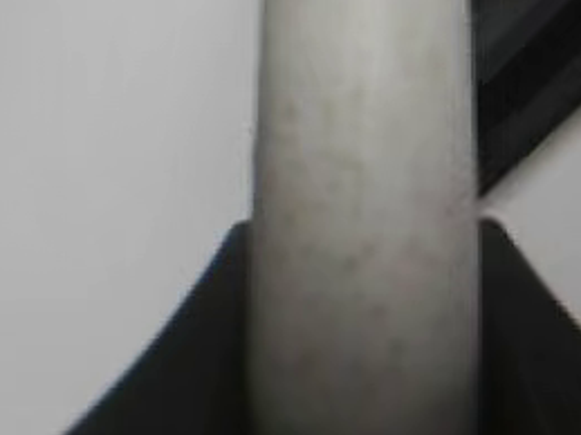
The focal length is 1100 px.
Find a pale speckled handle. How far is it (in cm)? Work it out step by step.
Pixel: (366, 254)
Endpoints: (259, 118), (472, 118)
Size in pixels = 472 - 259 = 213 px
Physical size ≈ 1.7 cm
Depth = focal length · physical size / size in pixels = 1100 · 1.7 / 213 = 8.8 cm
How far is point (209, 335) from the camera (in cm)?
9.2
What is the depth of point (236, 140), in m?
0.353
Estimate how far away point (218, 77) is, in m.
0.352
